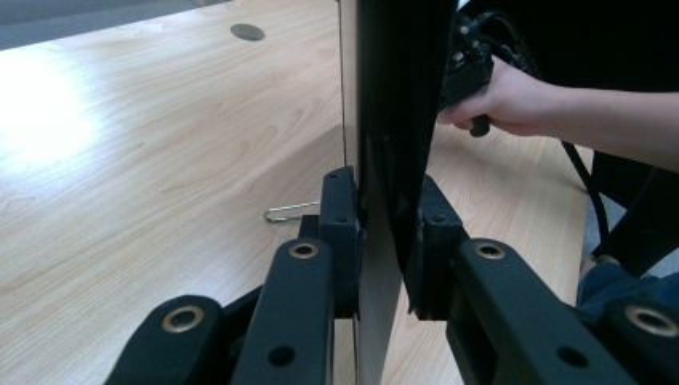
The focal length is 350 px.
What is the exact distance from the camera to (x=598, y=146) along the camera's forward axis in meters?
0.376

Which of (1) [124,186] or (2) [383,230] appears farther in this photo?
(1) [124,186]

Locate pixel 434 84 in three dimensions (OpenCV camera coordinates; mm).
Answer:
(17, -19, 62)

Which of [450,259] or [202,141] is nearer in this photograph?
[450,259]

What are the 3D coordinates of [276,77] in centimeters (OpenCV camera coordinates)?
(-7.8, -14.5, 44.2)

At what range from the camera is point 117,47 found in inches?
15.59

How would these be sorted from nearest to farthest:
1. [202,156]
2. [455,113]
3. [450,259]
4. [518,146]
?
1. [450,259]
2. [202,156]
3. [455,113]
4. [518,146]

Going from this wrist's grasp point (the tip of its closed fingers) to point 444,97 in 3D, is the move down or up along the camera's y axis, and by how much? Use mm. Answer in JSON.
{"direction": "up", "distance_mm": 98}

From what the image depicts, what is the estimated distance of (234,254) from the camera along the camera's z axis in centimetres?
27.0

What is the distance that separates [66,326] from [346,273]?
219mm

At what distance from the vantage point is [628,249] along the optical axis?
17.82 inches

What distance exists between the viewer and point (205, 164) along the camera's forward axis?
32.1 centimetres

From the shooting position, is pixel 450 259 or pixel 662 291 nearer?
pixel 450 259

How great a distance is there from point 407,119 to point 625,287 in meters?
0.388

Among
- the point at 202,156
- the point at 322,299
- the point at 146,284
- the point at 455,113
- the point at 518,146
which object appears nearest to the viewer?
the point at 322,299

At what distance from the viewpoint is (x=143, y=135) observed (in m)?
0.323

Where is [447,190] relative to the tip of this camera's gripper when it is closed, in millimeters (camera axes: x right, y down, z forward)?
(112, -9, 275)

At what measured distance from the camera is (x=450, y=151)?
43.8 centimetres

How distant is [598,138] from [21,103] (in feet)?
1.853

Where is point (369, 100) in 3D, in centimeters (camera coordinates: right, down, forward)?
(0.6, -1.8, 6.9)

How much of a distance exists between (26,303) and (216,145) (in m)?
0.187

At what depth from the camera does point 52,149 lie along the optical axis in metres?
0.286

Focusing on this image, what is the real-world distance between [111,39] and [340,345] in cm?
42.3

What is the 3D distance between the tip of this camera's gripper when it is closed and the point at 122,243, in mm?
220

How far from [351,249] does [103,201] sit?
0.264 meters

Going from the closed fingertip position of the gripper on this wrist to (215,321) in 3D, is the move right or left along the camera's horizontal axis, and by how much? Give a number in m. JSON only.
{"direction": "left", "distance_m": 0.032}

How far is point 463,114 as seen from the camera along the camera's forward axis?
359 millimetres
